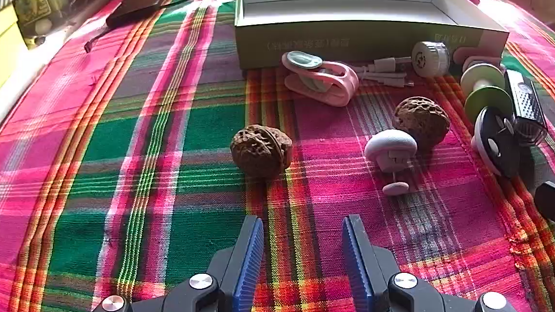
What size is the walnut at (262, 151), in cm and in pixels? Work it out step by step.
True span ≈ 2.8 cm
Edges: (230, 148), (291, 154)
Apparent span = √((291 − 230)² + (154 − 148)²) = 61 px
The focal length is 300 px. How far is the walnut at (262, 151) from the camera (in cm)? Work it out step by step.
Distance from the camera = focal length × true span / apparent span = 300 × 2.8 / 61 = 13.8 cm
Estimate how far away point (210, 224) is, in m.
0.129
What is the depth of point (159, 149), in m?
0.161
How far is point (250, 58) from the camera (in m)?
0.203
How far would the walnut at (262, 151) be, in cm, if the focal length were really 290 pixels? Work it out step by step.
Distance from the camera = focal length × true span / apparent span = 290 × 2.8 / 61 = 13.3 cm
